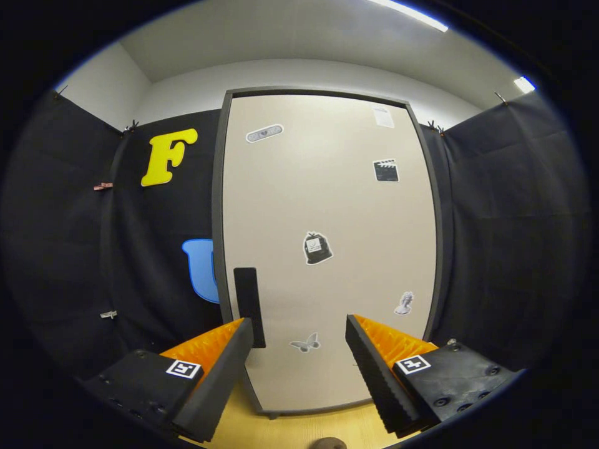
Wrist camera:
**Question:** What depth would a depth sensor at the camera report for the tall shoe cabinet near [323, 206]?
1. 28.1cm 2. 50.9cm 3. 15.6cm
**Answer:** 1

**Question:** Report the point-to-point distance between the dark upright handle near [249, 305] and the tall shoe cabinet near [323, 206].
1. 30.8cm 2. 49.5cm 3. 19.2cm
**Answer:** 3

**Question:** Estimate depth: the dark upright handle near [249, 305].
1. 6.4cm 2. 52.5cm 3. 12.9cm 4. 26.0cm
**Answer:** 4

